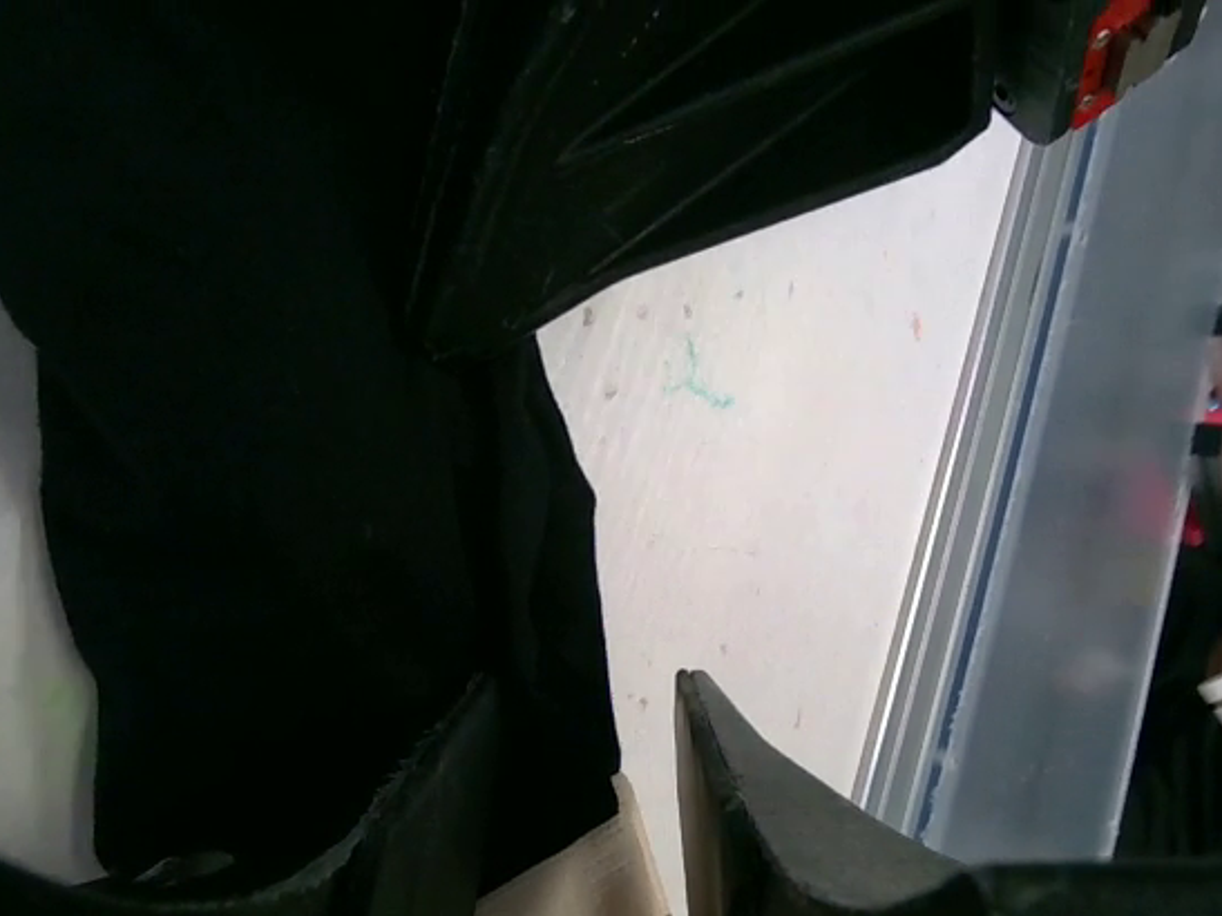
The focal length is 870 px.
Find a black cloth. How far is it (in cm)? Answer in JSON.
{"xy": [313, 528], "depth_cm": 11.2}
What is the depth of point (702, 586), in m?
0.207
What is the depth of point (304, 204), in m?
0.105
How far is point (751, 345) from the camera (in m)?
0.208
